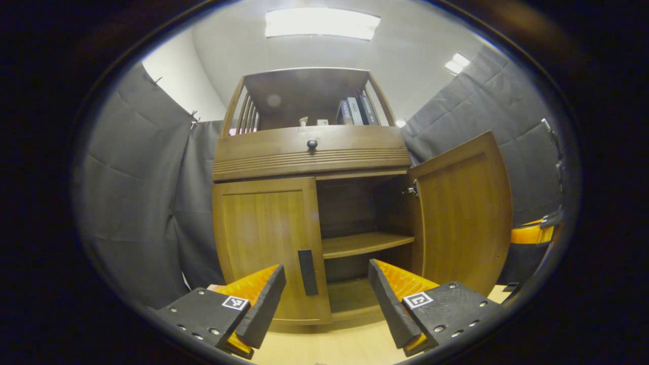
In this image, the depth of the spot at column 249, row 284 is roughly 9.4 centimeters.
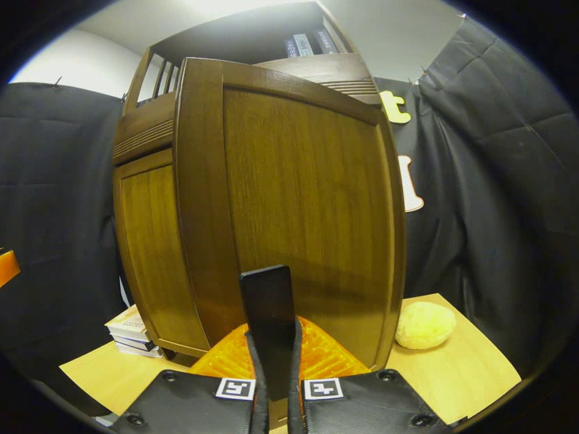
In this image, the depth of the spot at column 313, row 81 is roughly 29.6 centimeters.
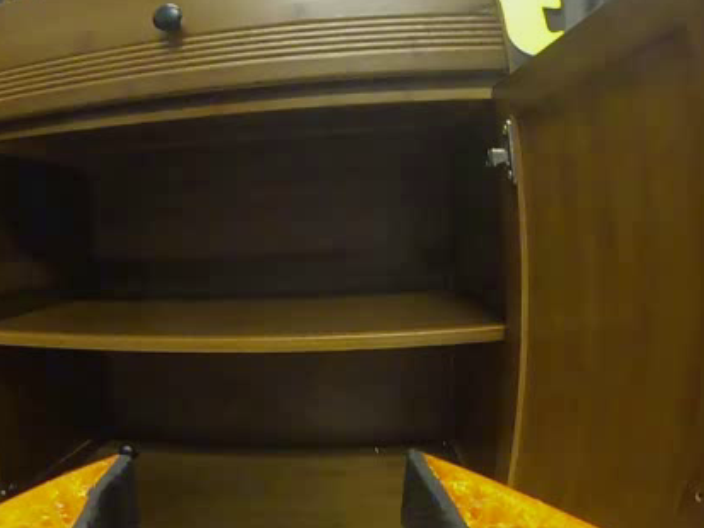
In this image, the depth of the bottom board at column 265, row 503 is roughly 64.4 centimeters.
